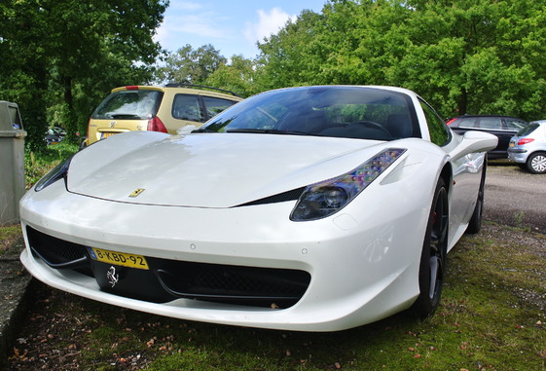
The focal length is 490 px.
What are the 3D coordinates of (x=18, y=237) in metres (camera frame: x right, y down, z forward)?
(-1.93, 0.39, 3.76)

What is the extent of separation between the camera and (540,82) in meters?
18.7

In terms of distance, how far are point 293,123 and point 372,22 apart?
2289cm

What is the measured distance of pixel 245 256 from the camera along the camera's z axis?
186cm

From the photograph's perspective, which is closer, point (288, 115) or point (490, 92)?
point (288, 115)

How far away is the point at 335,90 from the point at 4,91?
50.5 feet

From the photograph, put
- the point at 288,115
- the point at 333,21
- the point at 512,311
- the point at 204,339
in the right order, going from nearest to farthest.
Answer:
the point at 204,339 < the point at 512,311 < the point at 288,115 < the point at 333,21

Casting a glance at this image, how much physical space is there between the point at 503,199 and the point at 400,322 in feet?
19.5

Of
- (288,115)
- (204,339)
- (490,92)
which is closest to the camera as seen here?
(204,339)

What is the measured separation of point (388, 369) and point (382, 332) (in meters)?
0.34

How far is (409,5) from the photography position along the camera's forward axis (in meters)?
24.0

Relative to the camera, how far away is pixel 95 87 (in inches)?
1343

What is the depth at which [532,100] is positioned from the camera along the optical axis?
62.0 feet

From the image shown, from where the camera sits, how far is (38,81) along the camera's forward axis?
17179 millimetres

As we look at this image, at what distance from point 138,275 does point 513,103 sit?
20.5m

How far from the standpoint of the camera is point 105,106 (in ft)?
26.6

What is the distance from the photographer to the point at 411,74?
2082cm

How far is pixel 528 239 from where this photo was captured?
15.0 ft

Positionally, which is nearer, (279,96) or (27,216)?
(27,216)

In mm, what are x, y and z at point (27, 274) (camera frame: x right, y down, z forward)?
(-1399, 506, 2820)

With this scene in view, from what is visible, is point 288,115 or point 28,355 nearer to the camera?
point 28,355

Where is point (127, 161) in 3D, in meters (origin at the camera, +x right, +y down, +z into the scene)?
(-0.81, -0.14, 2.77)

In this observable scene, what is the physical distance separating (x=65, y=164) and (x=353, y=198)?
5.95ft
